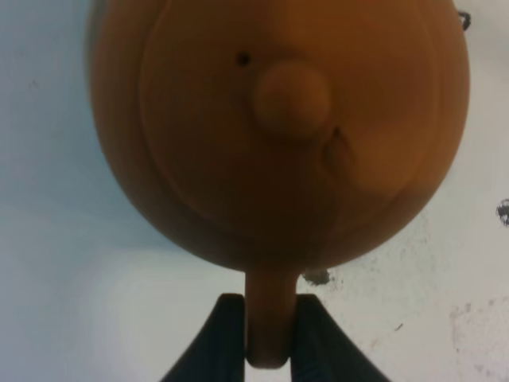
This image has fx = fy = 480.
Prompt: What is the Euclidean distance from the gripper fingertips to the lid knob at (x=293, y=99)?
A) 2 inches
B) 4 inches
C) 1 inch
D) 6 inches
Response: A

Prompt: Please give the horizontal and the vertical move that line up the jaws with the brown teapot at (x=278, y=135).
A) right by 0 inches / up by 2 inches
B) right by 0 inches / down by 2 inches
Response: A

Prompt: How far is the brown teapot at (x=278, y=135) from where the picture was taken?
A) 4 inches
B) 2 inches
Response: A

